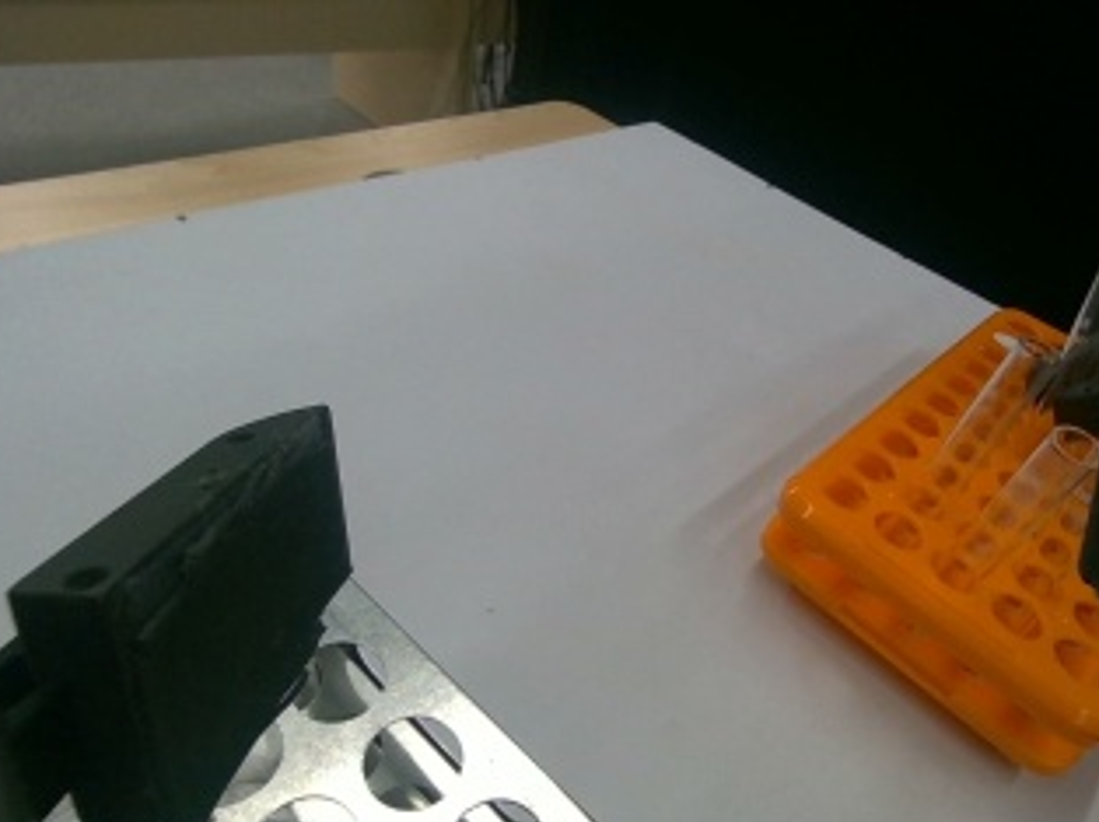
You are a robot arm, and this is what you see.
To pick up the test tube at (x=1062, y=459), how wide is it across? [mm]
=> 16mm
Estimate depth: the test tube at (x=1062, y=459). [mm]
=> 207mm
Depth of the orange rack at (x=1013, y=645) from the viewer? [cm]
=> 23.3cm
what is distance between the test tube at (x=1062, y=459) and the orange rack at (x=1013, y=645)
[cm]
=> 6.4cm
